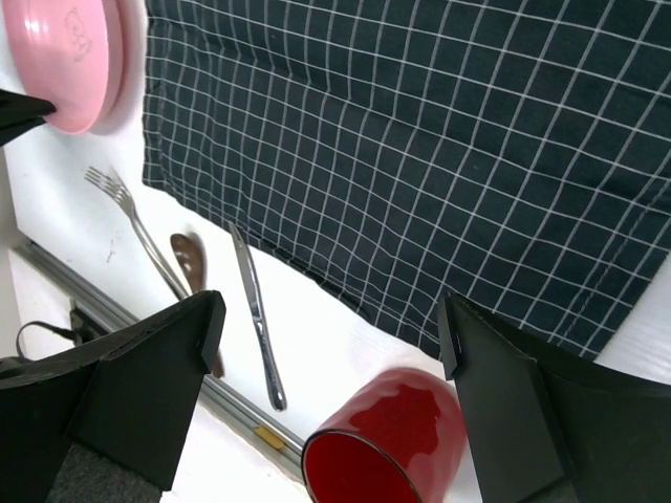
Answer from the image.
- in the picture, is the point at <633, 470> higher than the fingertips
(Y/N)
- N.
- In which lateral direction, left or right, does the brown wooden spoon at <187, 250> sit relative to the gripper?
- My answer: left.
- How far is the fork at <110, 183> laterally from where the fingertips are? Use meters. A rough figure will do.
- 0.26 meters left to line up with the fork at <110, 183>.
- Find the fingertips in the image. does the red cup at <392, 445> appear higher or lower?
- In the image, the red cup at <392, 445> appears lower than the fingertips.
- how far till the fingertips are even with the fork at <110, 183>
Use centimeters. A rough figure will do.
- Looks like 27 centimeters.
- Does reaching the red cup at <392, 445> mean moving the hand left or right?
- I'd say right.
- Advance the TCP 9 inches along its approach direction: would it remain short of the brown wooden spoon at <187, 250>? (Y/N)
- N
